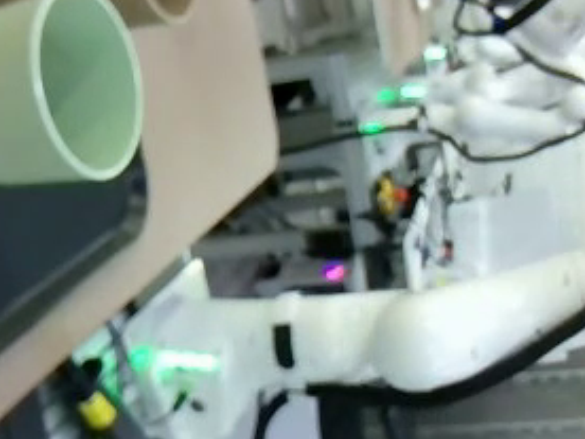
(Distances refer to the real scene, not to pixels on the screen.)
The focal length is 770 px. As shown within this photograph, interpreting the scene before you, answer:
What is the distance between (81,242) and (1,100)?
301 millimetres

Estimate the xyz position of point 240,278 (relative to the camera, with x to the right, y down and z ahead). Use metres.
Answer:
(-0.196, 0.226, 2.927)

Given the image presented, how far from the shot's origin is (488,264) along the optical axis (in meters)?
2.406

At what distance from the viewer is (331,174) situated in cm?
241.4

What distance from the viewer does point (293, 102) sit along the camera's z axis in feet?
7.697

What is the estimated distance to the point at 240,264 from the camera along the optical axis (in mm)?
2945

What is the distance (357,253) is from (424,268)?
0.231 metres

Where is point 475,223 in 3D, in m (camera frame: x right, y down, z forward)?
(0.600, 0.011, 2.474)

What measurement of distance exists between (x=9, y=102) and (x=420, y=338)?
612 millimetres

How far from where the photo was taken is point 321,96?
2.287 metres

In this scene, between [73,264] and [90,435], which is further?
[90,435]

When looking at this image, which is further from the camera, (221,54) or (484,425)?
(484,425)

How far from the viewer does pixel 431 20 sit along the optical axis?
3.114 metres

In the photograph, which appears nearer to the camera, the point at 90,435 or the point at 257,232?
the point at 90,435

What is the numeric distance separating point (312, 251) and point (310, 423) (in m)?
0.595

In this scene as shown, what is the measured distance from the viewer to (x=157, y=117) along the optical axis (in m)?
0.721

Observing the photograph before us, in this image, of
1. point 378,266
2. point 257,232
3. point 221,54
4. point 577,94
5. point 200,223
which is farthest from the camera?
point 257,232

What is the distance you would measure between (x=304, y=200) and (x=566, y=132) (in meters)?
0.954

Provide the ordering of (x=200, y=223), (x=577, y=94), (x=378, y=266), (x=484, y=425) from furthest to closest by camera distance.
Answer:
(x=484, y=425), (x=378, y=266), (x=577, y=94), (x=200, y=223)

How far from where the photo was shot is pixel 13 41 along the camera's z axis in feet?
0.930

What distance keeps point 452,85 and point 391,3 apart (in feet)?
1.529

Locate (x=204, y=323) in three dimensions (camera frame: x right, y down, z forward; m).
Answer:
(-0.108, 0.129, 0.947)

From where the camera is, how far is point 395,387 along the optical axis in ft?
2.776
